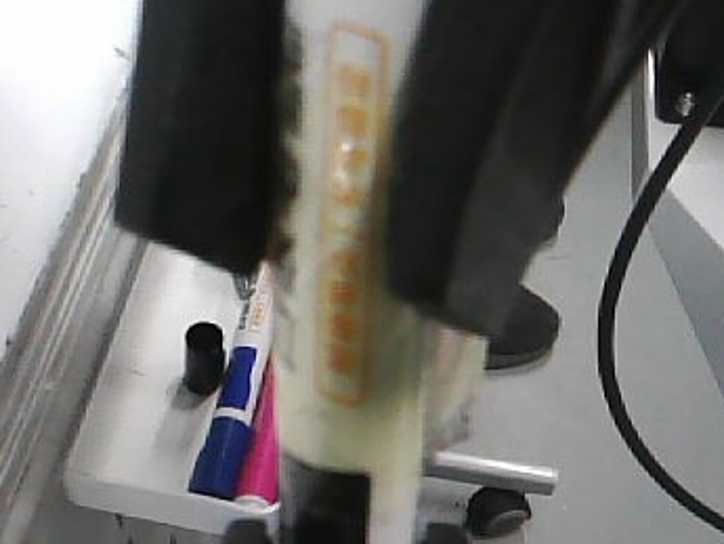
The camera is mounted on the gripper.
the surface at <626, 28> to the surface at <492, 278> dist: 2 cm
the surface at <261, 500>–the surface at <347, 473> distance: 29 cm
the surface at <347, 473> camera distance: 9 cm
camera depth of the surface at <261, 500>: 37 cm
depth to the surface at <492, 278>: 8 cm
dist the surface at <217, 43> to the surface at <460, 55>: 2 cm
